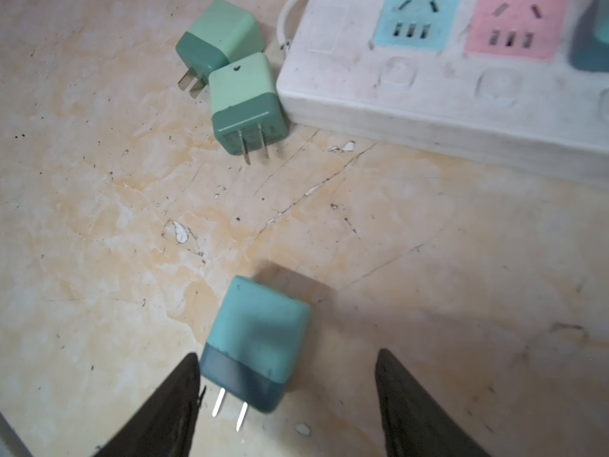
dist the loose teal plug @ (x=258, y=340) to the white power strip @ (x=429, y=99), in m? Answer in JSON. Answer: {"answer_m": 0.128}
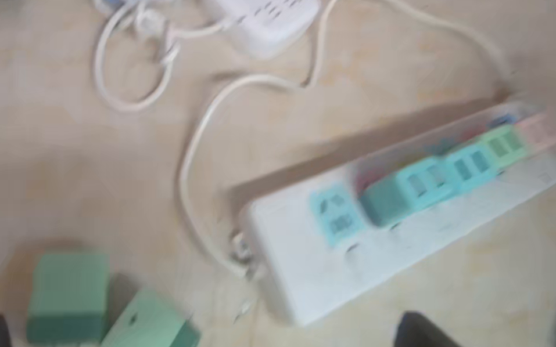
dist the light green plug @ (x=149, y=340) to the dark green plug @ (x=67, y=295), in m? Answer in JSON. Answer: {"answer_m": 0.051}
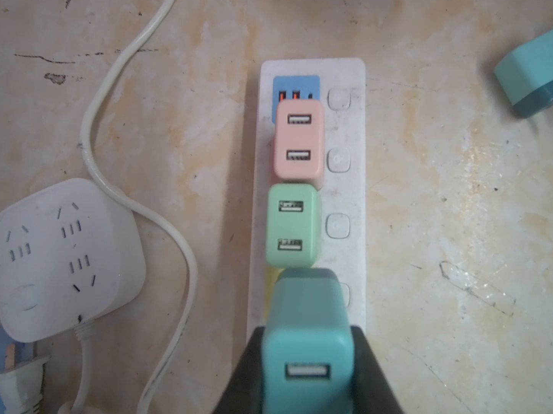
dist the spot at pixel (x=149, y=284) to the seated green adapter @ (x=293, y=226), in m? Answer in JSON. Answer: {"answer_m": 0.155}
